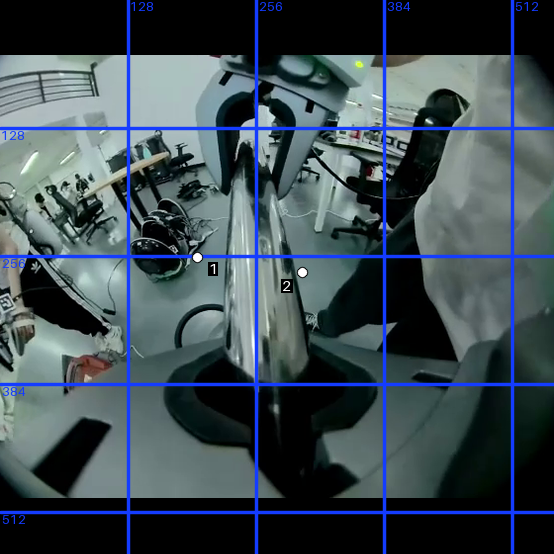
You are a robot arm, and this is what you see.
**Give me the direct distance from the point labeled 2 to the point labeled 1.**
87.3 cm

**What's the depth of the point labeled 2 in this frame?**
108.8 cm

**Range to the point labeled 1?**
116.1 cm

